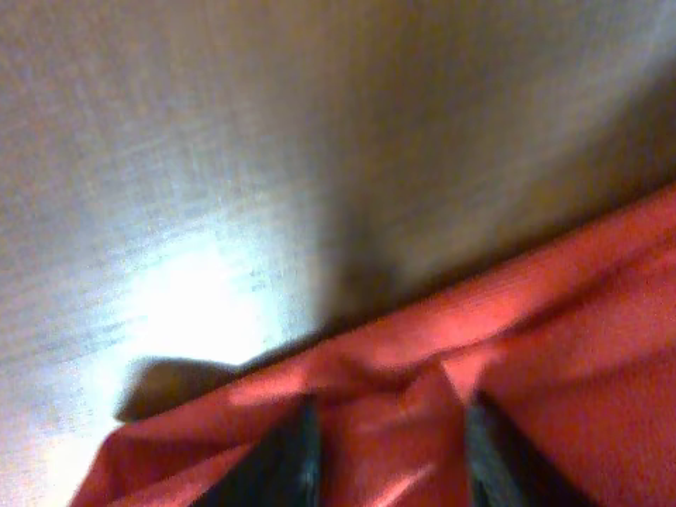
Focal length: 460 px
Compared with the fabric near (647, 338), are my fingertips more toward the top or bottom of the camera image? bottom
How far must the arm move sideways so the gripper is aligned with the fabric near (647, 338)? 51 mm right
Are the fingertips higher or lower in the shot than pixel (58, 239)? lower
